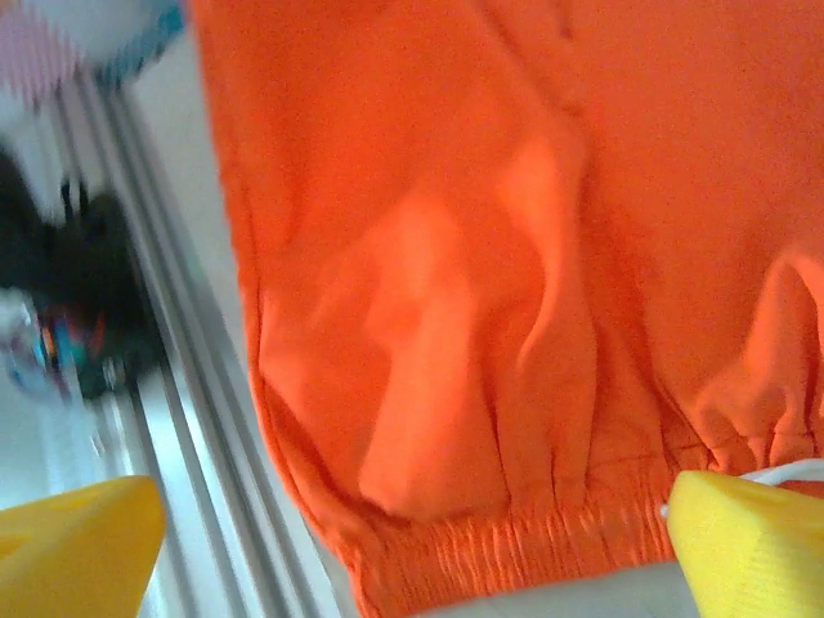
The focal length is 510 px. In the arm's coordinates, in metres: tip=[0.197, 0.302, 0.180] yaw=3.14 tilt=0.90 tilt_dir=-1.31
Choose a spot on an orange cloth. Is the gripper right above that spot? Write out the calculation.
Orange cloth: pixel (528, 224)
Spot straight below the gripper: (518, 515)
Gap right in the picture ≈ 0.019 m
Gap up in the picture ≈ 0.138 m
Picture right, in the arm's axes = (cos(yaw), sin(yaw)) = (cos(3.14), sin(3.14)) = (-1.000, 0.002)
Picture up, in the arm's axes = (-sin(yaw), cos(yaw)) = (-0.002, -1.000)
Move = gap right · picture right + gap up · picture up = 0.019 · (-1.000, 0.002) + 0.138 · (-0.002, -1.000) = (-0.019, -0.138) m
Target = tip + move = (0.197, 0.302) + (-0.019, -0.138) = (0.178, 0.164) m
Distance to move = √((-0.019)² + (-0.138)²) = 0.139 m
Lined up (within 0.02 m)? 0.139 ≥ 0.02, so no
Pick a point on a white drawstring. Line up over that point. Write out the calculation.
White drawstring: pixel (805, 469)
Spot straight below the gripper: (518, 515)
Gap right in the picture ≈ 0.107 m
Gap up in the picture ≈ 0.014 m
Picture right, in the arm's axes = (cos(yaw), sin(yaw)) = (cos(3.14), sin(3.14)) = (-1.000, 0.002)
Picture up, in the arm's axes = (-sin(yaw), cos(yaw)) = (-0.002, -1.000)
Move = gap right · picture right + gap up · picture up = 0.107 · (-1.000, 0.002) + 0.014 · (-0.002, -1.000) = (-0.107, -0.014) m
Target = tip + move = (0.197, 0.302) + (-0.107, -0.014) = (0.090, 0.288) m
Distance to move = √((-0.107)² + (-0.014)²) = 0.108 m
Lined up before the move (within 0.02 m)? 0.108 ≥ 0.02, so no
